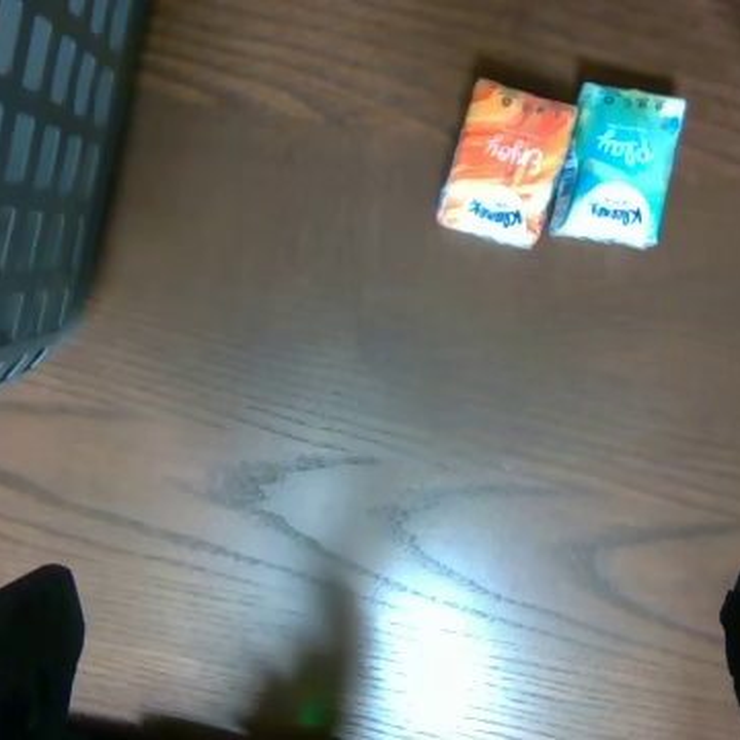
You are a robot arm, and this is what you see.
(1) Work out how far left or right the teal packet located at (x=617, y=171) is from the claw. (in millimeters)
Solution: 108 mm to the right.
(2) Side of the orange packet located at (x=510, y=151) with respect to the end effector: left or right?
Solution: Right.
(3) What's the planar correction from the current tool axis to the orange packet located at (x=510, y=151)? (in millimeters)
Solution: 57 mm to the right and 25 mm up.
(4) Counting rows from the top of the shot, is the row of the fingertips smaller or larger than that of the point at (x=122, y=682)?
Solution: Smaller.
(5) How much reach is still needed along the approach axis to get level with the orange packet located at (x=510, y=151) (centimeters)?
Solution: About 27.5 cm.
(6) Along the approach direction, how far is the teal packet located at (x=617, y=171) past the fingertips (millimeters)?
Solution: About 265 mm.
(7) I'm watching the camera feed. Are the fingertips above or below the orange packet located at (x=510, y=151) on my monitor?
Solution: Below.
